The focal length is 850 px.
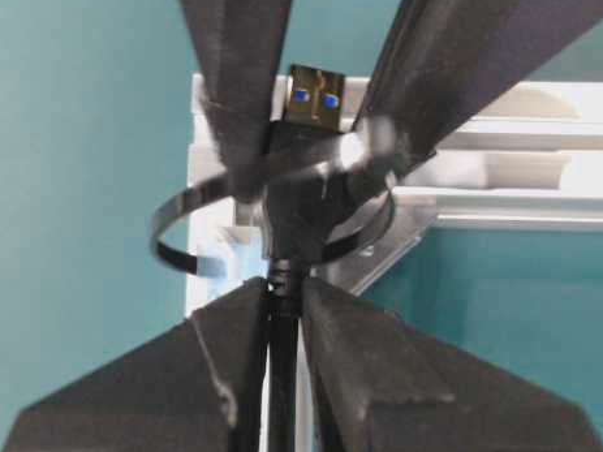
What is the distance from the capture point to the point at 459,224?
0.22 meters

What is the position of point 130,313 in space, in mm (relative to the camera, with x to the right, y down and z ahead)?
(-44, 22, 215)

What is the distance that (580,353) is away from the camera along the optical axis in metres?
0.21

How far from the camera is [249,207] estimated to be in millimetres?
194

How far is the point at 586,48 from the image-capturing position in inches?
9.43

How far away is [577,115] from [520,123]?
14 mm

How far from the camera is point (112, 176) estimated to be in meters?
0.23

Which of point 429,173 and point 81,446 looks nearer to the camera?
point 81,446

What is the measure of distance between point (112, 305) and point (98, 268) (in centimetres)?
1.1

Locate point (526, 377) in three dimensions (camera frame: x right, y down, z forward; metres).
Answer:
(0.056, 0.038, 0.213)

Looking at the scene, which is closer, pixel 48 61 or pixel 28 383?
pixel 28 383

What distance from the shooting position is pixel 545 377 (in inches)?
8.39

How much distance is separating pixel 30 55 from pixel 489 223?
13.4cm

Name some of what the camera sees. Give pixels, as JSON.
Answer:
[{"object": "wire", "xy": [283, 374]}]

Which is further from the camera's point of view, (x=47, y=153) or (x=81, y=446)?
(x=47, y=153)

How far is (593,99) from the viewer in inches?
7.93

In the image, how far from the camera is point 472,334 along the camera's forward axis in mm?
216

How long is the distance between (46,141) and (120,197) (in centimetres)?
2.7
